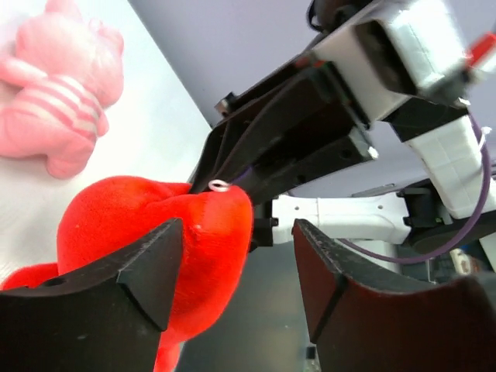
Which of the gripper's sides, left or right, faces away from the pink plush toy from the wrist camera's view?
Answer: right
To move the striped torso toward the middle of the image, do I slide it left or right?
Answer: right
